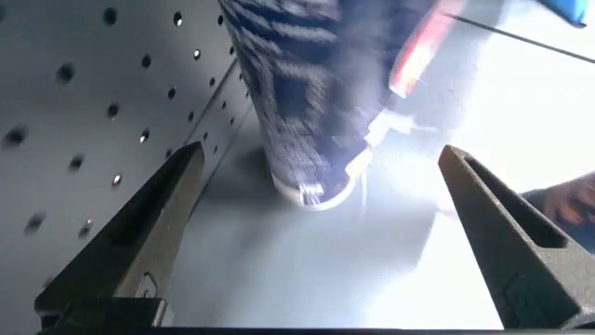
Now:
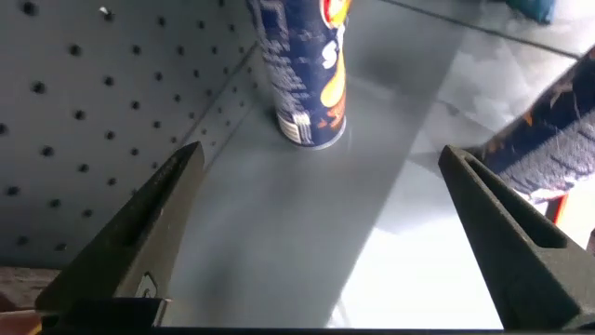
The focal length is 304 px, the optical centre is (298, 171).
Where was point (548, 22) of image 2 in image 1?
[585, 24]
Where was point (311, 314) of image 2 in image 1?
out of view
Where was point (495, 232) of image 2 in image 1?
on the gripper
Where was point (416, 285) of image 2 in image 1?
out of view
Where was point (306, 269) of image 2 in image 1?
out of view
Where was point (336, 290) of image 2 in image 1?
out of view
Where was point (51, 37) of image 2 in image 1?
out of view
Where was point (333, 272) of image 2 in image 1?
out of view
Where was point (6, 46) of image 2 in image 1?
out of view
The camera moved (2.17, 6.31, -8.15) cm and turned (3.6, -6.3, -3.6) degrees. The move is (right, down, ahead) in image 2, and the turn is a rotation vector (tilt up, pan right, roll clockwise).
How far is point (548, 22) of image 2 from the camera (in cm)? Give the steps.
In image 1: (585, 24)
Lens distortion: small
Corrected for the turn = (585, 24) rotated by (-3.6, 6.3, 3.6) degrees = (655, 52)
Shift in x = 655 - 548 = 107 px
Pixels from centre = 655 - 298 = 357 px
Depth = (focal length * move right - pixels from centre * move ahead) / shift = (304 * 2.17 - 357 * (-8.15)) / 107 = (659.68 - (-2909.55)) / 107 = 3569.23 / 107 = 33.4 cm
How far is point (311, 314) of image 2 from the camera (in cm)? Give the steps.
In image 1: out of view, so can't triangulate
Estimated depth ≈ 24.1 cm
